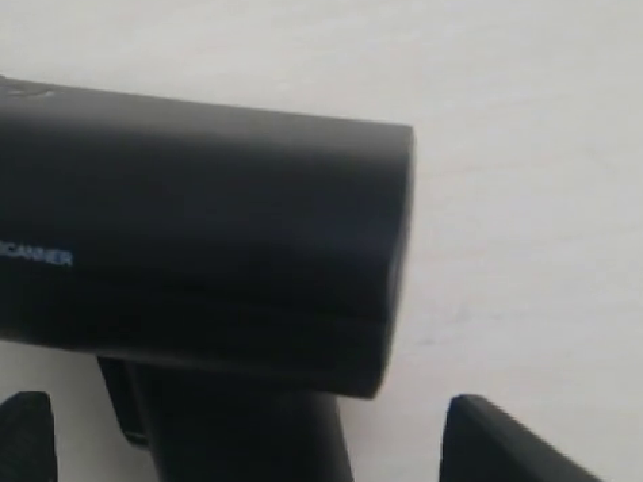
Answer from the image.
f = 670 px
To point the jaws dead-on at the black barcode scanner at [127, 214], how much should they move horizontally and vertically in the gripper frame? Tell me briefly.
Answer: It needs 0.7 inches to the left and 1.8 inches up.
